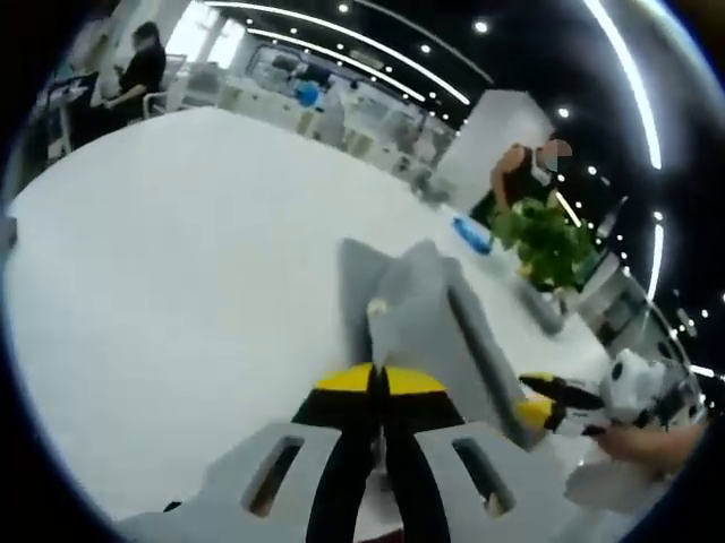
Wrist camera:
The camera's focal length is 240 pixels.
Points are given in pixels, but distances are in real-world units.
est. distance the point at (482, 290) to the point at (557, 267) ... 27 cm
straight-line distance the point at (495, 117) to the point at (297, 377) ... 337 cm
depth at the point at (482, 290) ... 52 cm
nearest to cam (the point at (495, 117)|the point at (203, 292)) ... the point at (203, 292)
the point at (297, 377) z-depth ... 19 cm
the point at (199, 267) distance from viewpoint ... 22 cm
spatial distance the point at (284, 350) to the point at (203, 292) ... 10 cm
